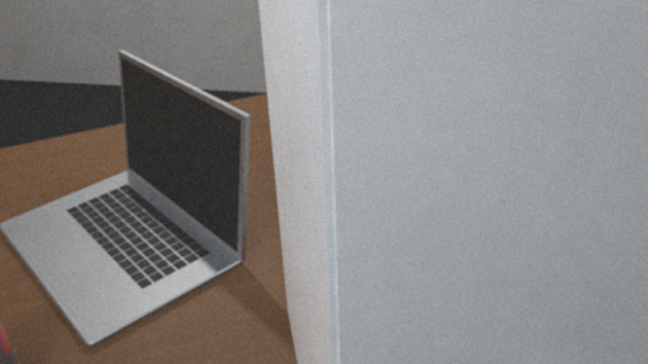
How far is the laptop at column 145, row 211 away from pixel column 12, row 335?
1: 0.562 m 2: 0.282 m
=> 2: 0.282 m
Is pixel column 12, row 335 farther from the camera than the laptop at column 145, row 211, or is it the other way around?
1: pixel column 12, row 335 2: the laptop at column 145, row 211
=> 2: the laptop at column 145, row 211
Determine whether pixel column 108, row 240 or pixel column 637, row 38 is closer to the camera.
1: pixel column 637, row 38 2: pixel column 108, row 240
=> 1: pixel column 637, row 38
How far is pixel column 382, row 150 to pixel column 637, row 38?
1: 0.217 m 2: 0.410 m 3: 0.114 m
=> 3: 0.114 m
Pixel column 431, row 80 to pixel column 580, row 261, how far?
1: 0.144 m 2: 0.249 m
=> 1: 0.144 m
